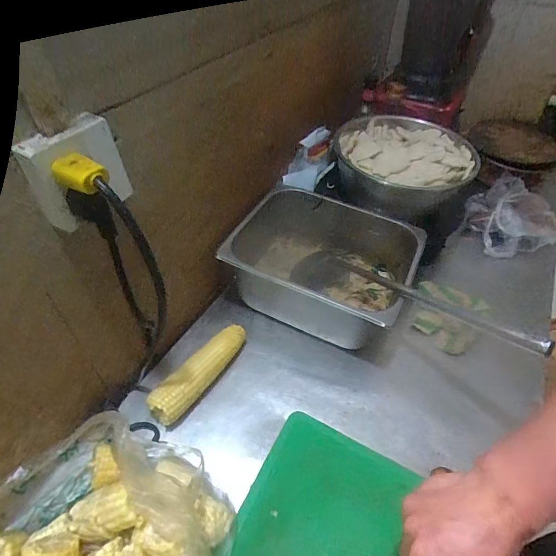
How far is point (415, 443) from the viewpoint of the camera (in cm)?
60.1

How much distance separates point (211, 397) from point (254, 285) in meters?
0.213

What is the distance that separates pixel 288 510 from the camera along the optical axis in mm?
520

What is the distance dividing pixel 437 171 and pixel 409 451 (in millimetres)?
509

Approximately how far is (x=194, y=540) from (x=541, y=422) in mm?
372

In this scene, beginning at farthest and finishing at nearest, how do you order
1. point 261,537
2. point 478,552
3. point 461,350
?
point 461,350 > point 261,537 > point 478,552

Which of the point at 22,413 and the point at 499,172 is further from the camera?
the point at 499,172

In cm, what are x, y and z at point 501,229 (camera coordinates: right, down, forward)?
(49.0, -10.5, 83.3)

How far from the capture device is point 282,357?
69.7 cm

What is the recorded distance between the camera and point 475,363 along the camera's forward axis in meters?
0.689

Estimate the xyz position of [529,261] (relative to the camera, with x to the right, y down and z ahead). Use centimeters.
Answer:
(58.6, -3.9, 88.4)

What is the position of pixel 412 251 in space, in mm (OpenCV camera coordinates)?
(274, -54, 774)

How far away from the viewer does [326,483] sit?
1.786ft

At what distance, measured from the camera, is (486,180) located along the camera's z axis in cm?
92.7

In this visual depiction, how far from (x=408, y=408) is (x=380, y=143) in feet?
1.764

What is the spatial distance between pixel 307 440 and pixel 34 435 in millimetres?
378

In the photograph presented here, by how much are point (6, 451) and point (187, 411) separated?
0.760 ft

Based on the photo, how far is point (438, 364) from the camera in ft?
2.274

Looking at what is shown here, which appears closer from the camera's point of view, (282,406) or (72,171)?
(72,171)

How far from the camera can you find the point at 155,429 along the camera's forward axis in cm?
59.6

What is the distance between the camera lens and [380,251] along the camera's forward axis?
31.38 inches

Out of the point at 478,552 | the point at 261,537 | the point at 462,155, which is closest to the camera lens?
the point at 478,552
